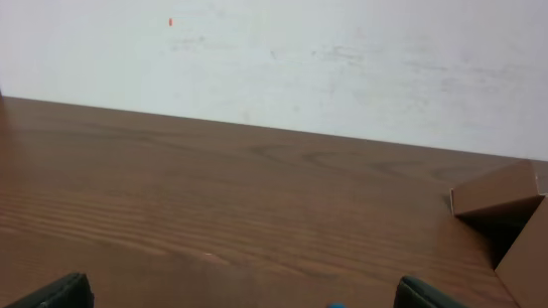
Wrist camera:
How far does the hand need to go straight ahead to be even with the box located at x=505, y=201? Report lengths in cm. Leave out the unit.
22.2
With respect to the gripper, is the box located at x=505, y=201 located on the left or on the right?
right
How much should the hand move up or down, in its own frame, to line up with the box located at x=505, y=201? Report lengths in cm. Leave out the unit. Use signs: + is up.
-10.0
